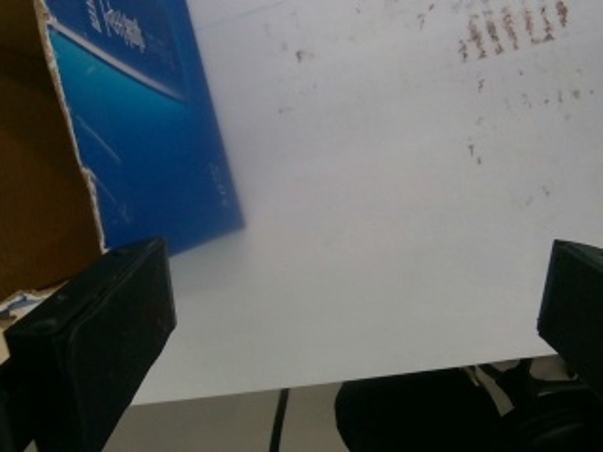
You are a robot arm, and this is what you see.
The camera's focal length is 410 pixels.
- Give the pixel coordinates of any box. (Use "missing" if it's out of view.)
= (140,113)
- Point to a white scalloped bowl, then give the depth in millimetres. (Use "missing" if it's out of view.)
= missing
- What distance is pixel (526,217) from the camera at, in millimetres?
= 291
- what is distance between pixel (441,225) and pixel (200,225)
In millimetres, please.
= 174
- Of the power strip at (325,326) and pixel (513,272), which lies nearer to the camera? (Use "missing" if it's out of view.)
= missing
